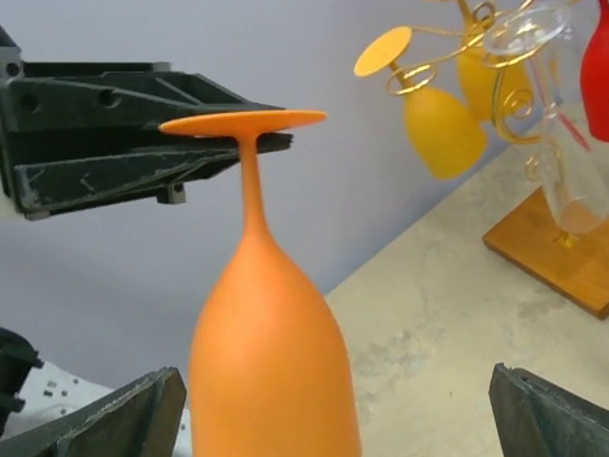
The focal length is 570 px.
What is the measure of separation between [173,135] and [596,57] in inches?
16.19

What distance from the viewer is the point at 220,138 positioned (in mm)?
274

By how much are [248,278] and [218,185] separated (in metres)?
0.56

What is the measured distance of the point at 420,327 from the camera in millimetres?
750

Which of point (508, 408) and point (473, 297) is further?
point (473, 297)

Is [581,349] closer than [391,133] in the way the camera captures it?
Yes

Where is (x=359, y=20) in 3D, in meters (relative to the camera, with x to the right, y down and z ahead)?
(0.076, -0.286, 0.781)

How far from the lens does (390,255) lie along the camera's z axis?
0.89 m

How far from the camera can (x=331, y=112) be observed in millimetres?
820

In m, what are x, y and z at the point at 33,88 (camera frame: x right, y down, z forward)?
(-0.117, -0.060, 0.253)

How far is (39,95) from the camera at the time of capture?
25.4 centimetres

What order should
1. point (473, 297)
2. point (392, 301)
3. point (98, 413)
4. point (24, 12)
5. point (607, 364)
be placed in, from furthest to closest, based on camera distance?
1. point (392, 301)
2. point (473, 297)
3. point (24, 12)
4. point (607, 364)
5. point (98, 413)

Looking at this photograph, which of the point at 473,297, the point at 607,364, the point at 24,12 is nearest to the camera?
the point at 607,364

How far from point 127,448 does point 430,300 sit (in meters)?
0.71

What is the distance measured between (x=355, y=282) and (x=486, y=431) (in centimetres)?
34.4

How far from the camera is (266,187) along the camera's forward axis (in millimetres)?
834

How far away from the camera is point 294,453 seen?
0.802ft

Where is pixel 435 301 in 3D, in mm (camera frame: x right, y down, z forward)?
(182, 102, 766)

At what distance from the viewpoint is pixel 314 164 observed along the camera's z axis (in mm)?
843

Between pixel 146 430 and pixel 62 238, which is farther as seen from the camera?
pixel 62 238

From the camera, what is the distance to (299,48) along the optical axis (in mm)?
771

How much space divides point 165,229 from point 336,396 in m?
0.60

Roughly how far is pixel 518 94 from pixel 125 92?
1.433 feet
